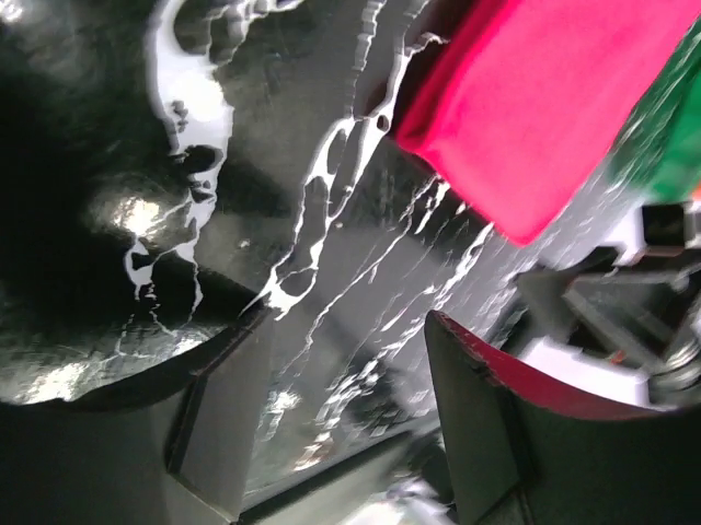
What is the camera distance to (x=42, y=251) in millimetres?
83

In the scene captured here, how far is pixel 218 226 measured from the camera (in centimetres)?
11.2

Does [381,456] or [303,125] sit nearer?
[303,125]

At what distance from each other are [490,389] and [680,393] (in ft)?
1.085

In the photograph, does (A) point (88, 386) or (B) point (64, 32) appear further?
(A) point (88, 386)

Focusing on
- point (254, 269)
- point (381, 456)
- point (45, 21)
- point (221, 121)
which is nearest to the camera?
point (45, 21)

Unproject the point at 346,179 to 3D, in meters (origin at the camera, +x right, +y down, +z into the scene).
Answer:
(-0.002, -0.028, 0.138)

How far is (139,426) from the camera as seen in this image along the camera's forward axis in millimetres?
61

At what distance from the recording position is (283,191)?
121mm

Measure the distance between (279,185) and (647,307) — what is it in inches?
10.71

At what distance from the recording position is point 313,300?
16.7 centimetres

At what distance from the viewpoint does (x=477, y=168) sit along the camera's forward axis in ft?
0.563

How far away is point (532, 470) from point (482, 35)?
12.0cm

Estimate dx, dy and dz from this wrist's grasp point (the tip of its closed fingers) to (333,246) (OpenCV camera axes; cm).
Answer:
(-0.5, -2.7, 0.7)

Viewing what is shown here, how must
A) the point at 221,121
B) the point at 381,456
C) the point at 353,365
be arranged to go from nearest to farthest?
1. the point at 221,121
2. the point at 353,365
3. the point at 381,456

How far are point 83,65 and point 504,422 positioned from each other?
96mm

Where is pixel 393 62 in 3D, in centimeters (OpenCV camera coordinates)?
(1.2, -5.9, 12.2)

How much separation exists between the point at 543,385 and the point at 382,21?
97 millimetres

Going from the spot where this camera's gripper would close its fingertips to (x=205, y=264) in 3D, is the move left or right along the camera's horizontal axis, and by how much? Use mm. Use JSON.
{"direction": "left", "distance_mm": 38}

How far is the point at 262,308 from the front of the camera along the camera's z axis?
0.482 feet

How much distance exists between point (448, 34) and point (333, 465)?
332mm

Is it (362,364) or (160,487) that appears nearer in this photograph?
(160,487)

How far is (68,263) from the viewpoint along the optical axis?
0.291 feet

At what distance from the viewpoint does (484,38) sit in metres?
0.128

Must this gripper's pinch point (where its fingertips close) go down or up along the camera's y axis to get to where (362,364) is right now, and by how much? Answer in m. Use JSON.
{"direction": "down", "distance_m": 0.038}

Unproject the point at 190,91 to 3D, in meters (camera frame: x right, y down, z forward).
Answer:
(-0.033, -0.036, 0.086)

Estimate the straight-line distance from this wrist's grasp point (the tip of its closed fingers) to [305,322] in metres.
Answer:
0.029
